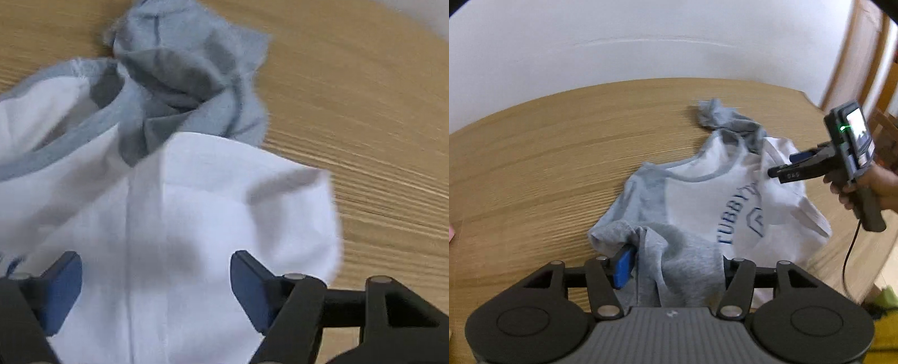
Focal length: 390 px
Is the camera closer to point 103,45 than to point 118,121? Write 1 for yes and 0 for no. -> 0
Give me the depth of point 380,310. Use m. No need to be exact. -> Around 0.09 m.
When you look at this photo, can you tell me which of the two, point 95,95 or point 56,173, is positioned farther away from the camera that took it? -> Point 95,95 is more distant.
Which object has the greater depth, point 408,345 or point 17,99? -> Point 17,99, by depth.
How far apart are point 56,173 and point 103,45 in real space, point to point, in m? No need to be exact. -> 0.15 m or so.
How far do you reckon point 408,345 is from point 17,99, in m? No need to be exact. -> About 0.26 m, straight-line.
